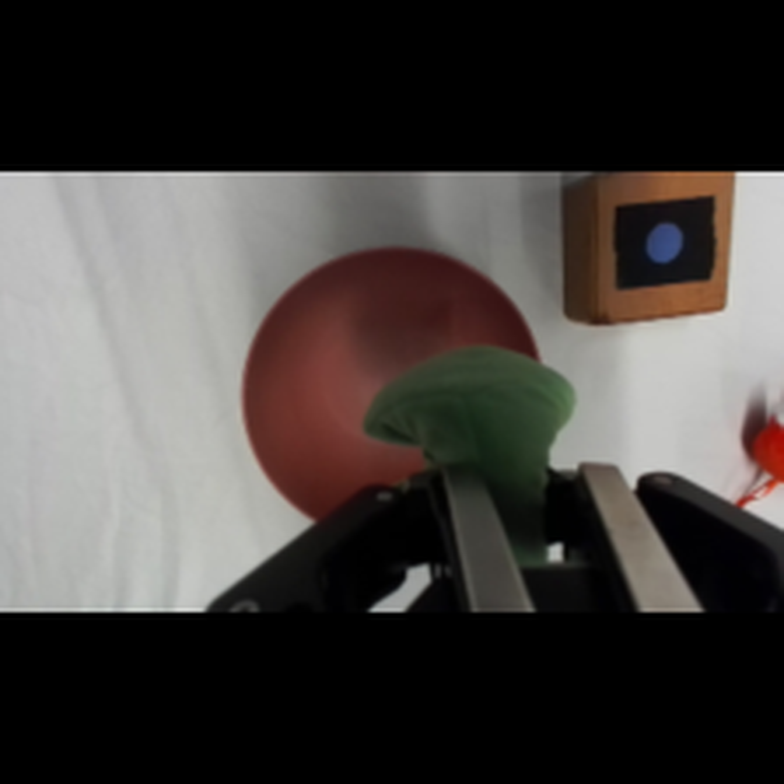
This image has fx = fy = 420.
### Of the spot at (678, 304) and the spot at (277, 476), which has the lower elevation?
The spot at (678, 304) is lower.

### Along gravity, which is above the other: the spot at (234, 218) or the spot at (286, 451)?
The spot at (286, 451) is higher.

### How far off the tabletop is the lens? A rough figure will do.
The camera is at 30 centimeters.

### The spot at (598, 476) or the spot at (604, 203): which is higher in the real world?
The spot at (598, 476) is higher.

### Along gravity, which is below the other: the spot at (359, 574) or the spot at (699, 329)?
The spot at (699, 329) is lower.

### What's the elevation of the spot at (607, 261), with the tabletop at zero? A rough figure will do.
It's 4 centimeters up.

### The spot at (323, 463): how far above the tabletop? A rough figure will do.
It's 2 centimeters up.

